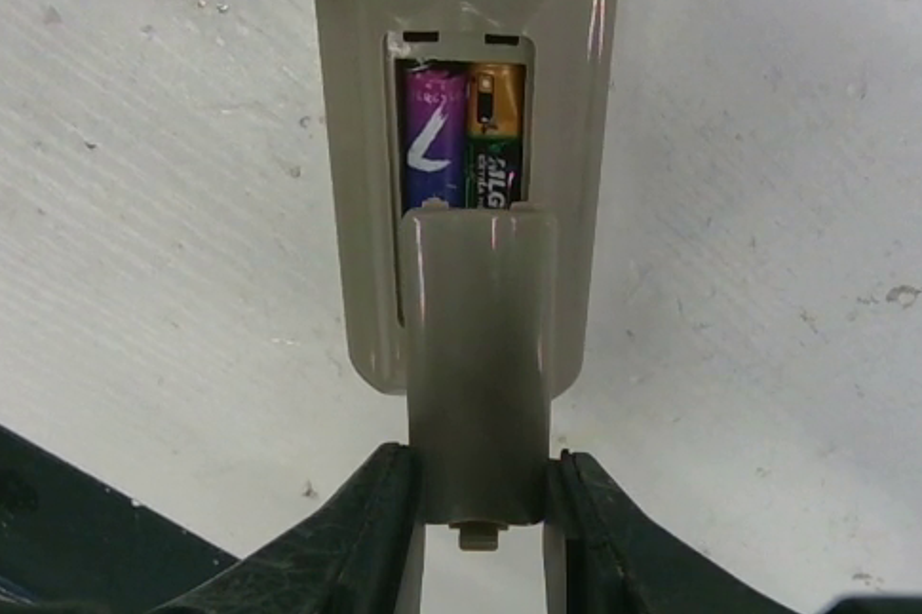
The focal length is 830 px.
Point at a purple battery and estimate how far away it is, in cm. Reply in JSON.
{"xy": [436, 82], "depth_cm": 13.4}
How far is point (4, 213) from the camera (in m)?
0.176
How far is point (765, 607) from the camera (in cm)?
7.7
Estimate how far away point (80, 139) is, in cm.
16.6
